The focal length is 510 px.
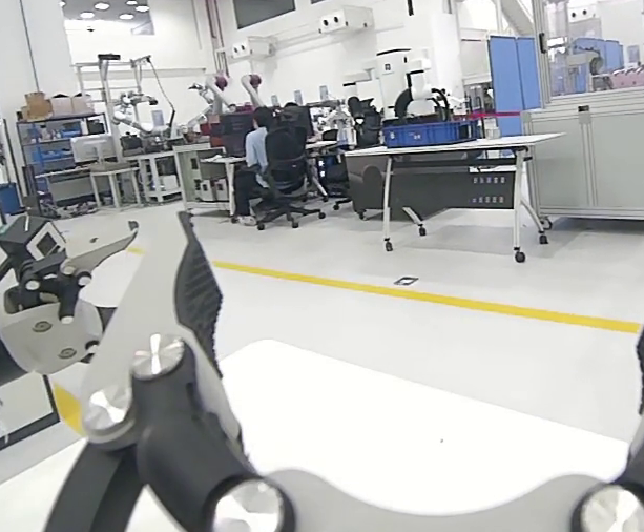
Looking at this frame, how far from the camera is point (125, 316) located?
12.6 centimetres

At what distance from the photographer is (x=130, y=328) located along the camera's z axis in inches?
4.83

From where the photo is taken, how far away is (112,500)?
0.350 ft

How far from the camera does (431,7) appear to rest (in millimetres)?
6095

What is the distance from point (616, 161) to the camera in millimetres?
3073

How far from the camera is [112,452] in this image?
10.9 cm

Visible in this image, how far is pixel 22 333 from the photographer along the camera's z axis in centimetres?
45.1

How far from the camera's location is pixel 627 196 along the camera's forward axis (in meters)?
3.090
